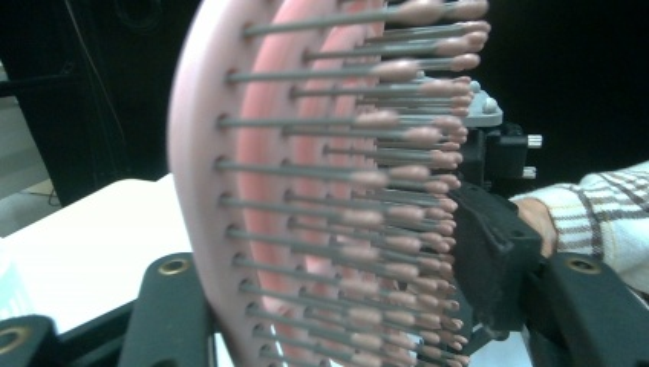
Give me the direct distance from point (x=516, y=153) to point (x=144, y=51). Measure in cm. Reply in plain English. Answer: The straight-line distance between point (x=516, y=153) and point (x=144, y=51) is 149.8 cm.
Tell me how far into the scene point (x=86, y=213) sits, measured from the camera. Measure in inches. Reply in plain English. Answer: Point (x=86, y=213) sits 19.1 in from the camera.
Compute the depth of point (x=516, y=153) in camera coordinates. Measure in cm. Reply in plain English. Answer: In camera coordinates, point (x=516, y=153) has a depth of 14.7 cm.
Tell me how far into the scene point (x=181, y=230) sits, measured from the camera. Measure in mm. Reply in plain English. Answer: The distance from the camera to point (x=181, y=230) is 414 mm.
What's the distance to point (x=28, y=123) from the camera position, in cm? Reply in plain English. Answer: In this image, the depth of point (x=28, y=123) is roughly 104.6 cm.
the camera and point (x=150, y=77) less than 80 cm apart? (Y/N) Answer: N.
